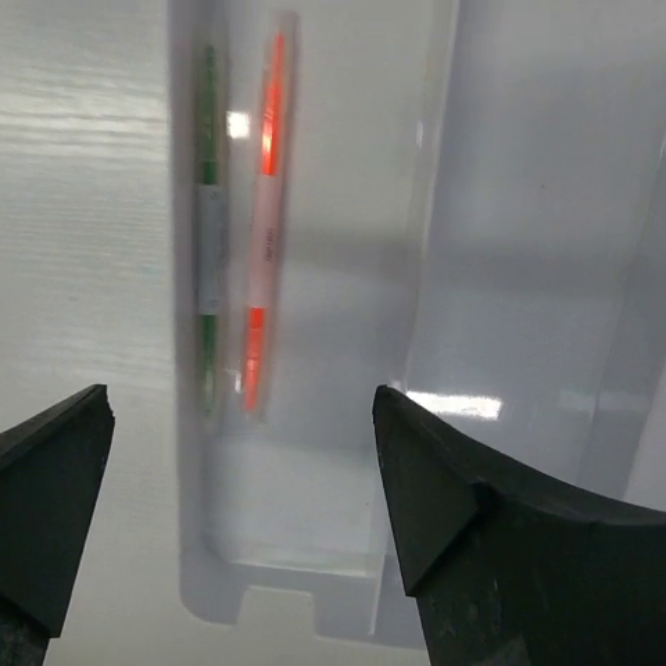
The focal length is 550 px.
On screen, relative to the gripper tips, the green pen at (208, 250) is higher.
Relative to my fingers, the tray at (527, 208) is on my right.
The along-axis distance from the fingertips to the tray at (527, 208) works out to 74 mm.
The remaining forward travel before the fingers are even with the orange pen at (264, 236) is 76 mm.
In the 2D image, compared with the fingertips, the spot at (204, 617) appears lower.
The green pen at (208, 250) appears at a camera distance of 205 mm.
